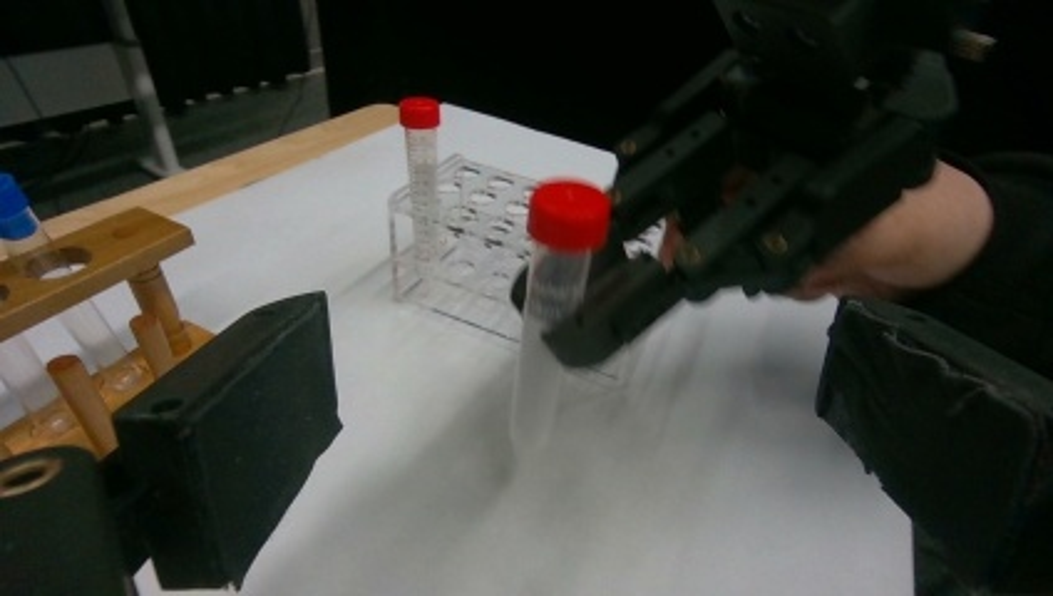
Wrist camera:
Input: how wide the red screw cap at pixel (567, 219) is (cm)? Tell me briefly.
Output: About 2.1 cm across.
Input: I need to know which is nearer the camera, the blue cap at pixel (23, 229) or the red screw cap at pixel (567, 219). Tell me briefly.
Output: The red screw cap, it seems.
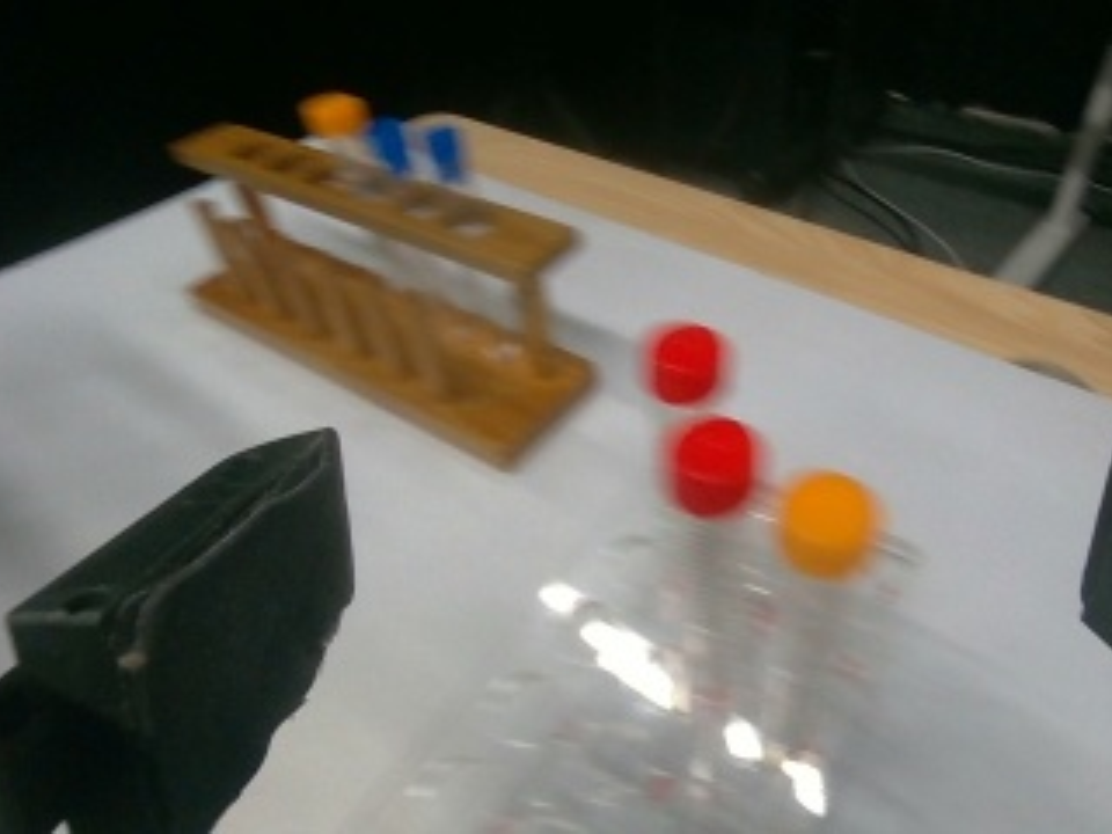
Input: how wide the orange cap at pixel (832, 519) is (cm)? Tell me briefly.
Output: About 2.0 cm across.
